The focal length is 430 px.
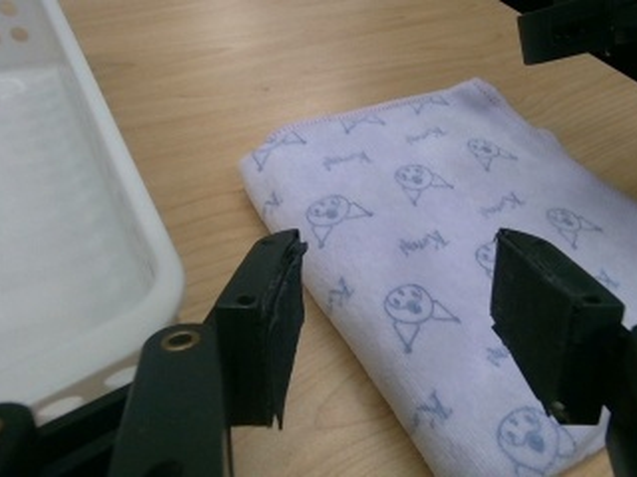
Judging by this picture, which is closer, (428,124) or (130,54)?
(428,124)

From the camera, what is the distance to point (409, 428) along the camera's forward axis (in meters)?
0.151

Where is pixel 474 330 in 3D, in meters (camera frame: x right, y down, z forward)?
(0.061, 0.036, 0.164)

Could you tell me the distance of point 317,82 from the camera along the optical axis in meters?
0.317

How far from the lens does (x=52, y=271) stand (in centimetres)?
19.9

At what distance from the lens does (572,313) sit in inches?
2.63

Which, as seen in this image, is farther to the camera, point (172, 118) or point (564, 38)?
point (172, 118)

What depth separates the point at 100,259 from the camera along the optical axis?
0.204 m

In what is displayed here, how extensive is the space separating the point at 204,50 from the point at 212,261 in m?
0.201

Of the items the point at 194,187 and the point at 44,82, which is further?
the point at 44,82

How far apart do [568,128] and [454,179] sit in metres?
0.149

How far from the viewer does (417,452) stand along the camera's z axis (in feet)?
0.520

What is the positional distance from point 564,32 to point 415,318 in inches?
5.64

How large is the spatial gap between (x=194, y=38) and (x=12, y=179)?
0.180 meters

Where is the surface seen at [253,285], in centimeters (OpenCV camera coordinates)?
(-1.1, 0.8, 7.9)

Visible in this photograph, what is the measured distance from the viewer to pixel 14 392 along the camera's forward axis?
8.4 centimetres

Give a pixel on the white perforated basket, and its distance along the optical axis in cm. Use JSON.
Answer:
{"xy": [22, 229], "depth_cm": 21.2}

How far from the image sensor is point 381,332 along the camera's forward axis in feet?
0.531
